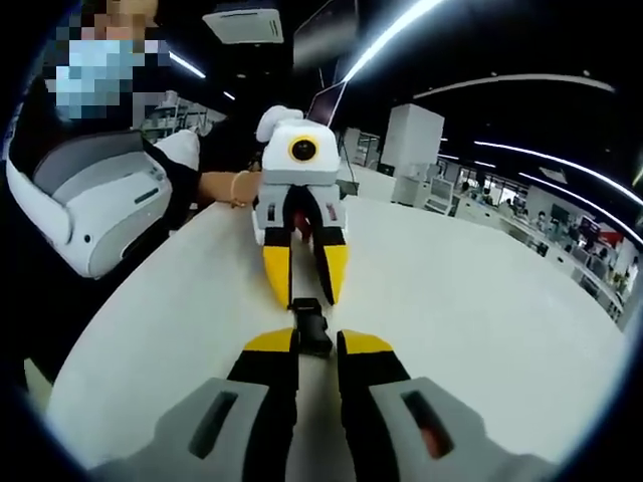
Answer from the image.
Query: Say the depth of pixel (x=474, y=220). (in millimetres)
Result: Estimated at 2343 mm.
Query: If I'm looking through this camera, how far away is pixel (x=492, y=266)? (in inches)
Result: 12.4 in, roughly.
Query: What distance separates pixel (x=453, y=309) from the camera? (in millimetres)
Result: It's roughly 184 mm from the lens.
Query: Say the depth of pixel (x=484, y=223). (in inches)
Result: About 85.9 in.
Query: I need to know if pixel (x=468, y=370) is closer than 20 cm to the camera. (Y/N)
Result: Y
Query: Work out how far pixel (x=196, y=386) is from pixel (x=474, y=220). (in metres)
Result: About 3.158 m apart.
